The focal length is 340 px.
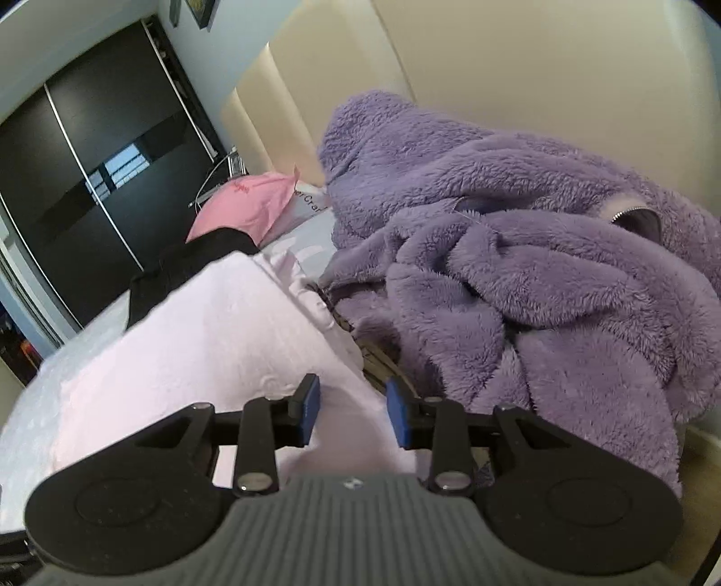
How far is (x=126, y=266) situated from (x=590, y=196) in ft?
8.940

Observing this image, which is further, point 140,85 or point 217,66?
point 140,85

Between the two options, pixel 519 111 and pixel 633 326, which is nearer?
pixel 633 326

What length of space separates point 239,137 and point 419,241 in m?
1.486

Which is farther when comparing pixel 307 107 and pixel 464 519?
pixel 307 107

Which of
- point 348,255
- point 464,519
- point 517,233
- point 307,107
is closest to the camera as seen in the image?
point 464,519

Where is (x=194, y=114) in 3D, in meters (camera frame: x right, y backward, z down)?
(-1.214, -2.055, -1.429)

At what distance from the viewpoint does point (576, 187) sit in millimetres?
233

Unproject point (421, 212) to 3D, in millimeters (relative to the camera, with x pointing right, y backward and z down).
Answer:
(65, -321, -90)

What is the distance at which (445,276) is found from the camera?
0.908 feet

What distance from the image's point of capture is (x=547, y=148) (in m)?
0.275

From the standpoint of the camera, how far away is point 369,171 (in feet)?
1.357

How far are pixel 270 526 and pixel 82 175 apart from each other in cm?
280.1

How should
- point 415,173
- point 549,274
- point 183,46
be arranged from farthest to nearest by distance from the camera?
1. point 183,46
2. point 415,173
3. point 549,274

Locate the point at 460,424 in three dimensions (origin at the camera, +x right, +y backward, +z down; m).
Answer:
(0.026, -0.079, 0.030)

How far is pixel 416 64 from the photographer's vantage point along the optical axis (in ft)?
1.435

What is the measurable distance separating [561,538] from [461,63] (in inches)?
20.47

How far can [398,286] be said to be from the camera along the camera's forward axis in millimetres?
273

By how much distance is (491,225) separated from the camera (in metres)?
0.287

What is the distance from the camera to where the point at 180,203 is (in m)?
2.206

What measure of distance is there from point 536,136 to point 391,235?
0.652ft

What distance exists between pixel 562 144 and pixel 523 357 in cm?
23.4

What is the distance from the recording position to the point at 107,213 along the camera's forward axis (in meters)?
1.950
